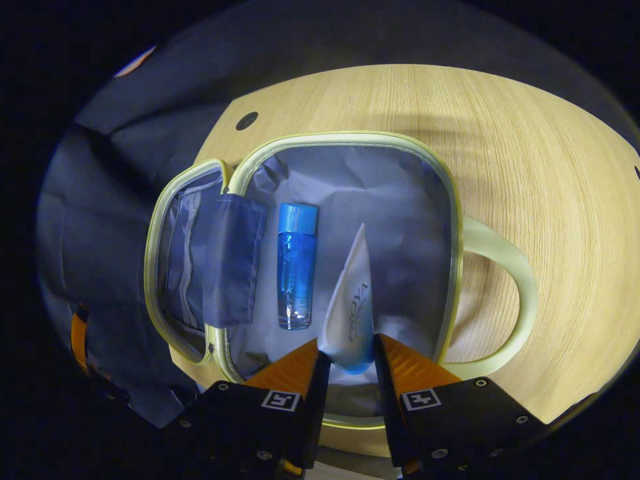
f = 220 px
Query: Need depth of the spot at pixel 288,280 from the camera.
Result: 20.8 cm
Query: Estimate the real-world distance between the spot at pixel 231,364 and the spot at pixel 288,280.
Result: 13.7 cm
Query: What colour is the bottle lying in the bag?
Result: Blue
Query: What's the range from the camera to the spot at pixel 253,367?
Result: 21.1 cm
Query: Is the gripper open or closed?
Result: The gripper is partly open, with a gap between its fingers.
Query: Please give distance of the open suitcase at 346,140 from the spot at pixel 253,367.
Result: 29.4 cm
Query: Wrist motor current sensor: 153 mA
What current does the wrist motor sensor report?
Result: The wrist motor sensor reports 153 mA.
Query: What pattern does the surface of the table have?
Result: Light wood grain
